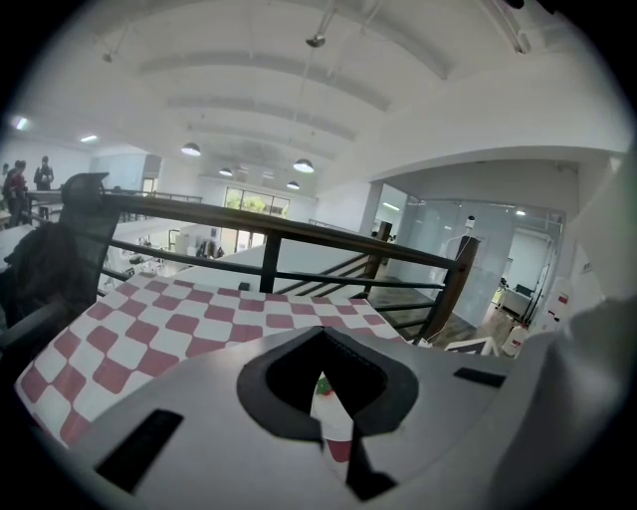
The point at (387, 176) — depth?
Around 101.9 in.
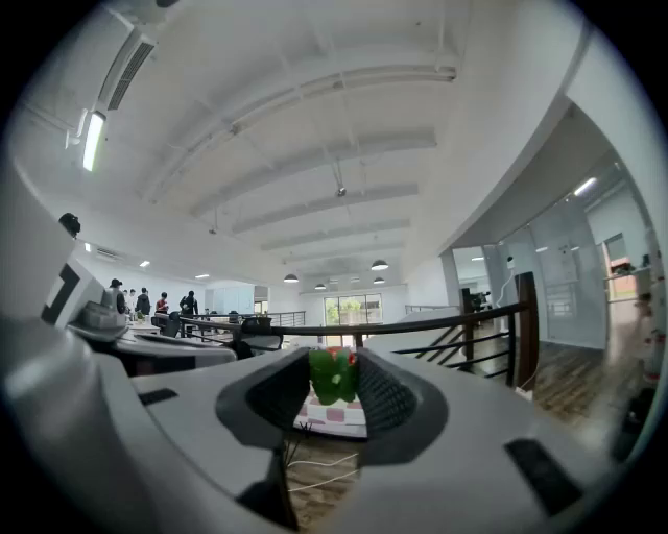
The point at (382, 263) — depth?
Around 176.0 in.
